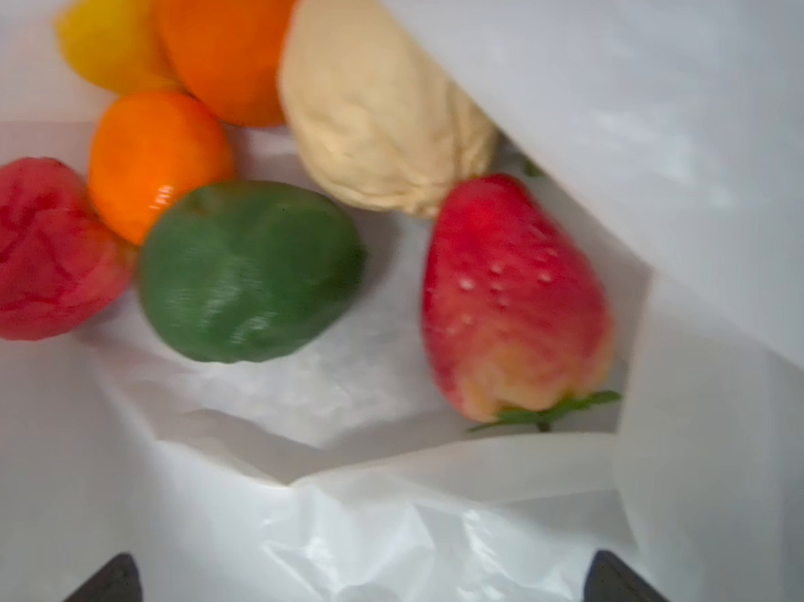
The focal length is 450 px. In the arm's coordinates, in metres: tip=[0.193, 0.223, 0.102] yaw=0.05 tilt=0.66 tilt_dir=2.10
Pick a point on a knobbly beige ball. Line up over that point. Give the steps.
Knobbly beige ball: pixel (379, 108)
Going straight down, the gripper lands at: (423, 493)
Error right in the image ≈ -0.006 m
Error up in the image ≈ 0.116 m
Image right, in the arm's axes = (cos(yaw), sin(yaw)) = (cos(0.05), sin(0.05)) = (0.999, 0.050)
Image up, in the arm's axes = (-sin(yaw), cos(yaw)) = (-0.050, 0.999)
Move = error right × image right + error up × image up = -0.006 × (0.999, 0.050) + 0.116 × (-0.050, 0.999) = (-0.012, 0.116) m
Target = tip + move = (0.193, 0.223) + (-0.012, 0.116) = (0.181, 0.339) m
Distance to move = √((-0.012)² + 0.116²) = 0.117 m
Lined up before moving (within 0.02 m)? 0.117 ≥ 0.02, so no
